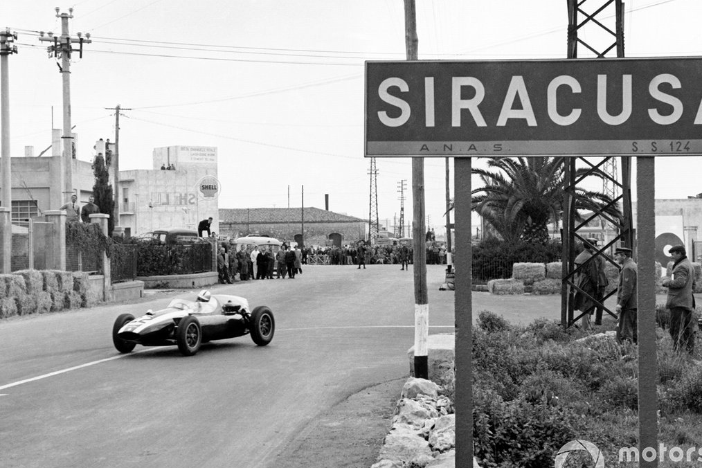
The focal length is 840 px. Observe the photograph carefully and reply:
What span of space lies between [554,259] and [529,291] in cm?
262

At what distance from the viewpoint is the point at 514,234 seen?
3339cm

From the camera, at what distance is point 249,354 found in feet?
48.3

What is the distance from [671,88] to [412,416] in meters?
4.59

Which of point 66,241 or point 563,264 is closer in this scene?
point 563,264

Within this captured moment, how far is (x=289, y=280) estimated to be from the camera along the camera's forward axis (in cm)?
3866

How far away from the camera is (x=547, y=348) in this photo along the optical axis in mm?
11763

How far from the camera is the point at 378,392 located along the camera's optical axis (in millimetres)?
11230

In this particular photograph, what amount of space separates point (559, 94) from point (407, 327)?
15349 mm

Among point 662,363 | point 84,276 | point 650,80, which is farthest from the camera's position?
point 84,276

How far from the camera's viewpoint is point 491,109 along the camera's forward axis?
5.02 m

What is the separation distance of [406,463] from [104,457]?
109 inches

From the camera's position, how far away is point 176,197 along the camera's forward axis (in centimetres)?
7457

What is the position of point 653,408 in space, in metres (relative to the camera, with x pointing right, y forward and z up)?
(1.66, 4.62, -0.96)

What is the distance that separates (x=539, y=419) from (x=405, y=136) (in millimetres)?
3002

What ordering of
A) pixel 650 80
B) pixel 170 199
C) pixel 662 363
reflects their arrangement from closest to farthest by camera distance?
1. pixel 650 80
2. pixel 662 363
3. pixel 170 199

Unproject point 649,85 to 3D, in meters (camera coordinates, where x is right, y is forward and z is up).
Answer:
(1.73, 4.85, 0.86)

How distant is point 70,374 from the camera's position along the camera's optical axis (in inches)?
487

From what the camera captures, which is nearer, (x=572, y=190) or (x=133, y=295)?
(x=572, y=190)

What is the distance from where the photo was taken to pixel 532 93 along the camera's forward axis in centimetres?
498

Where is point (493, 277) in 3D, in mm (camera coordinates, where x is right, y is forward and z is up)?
(5469, 32361, -1663)

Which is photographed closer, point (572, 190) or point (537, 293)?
point (572, 190)

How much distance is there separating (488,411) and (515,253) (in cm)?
2531
